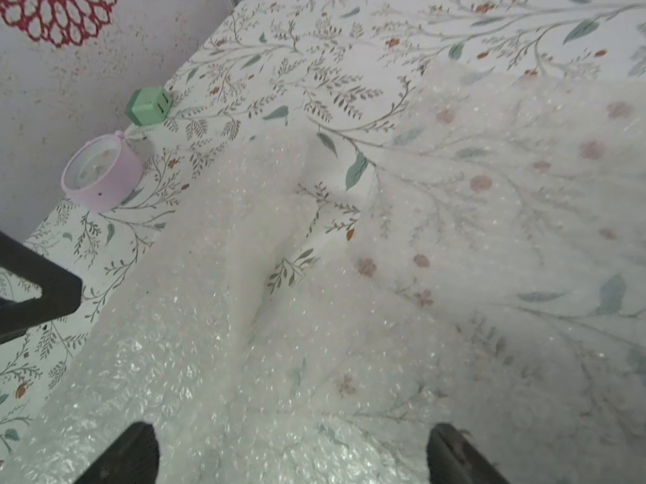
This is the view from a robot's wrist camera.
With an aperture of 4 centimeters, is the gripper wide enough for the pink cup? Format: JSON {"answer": false}
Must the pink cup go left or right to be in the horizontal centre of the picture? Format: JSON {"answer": "right"}
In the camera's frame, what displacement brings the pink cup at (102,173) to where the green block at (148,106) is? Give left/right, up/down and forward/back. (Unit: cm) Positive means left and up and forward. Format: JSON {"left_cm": -3.7, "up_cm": 8.5, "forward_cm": 4.0}
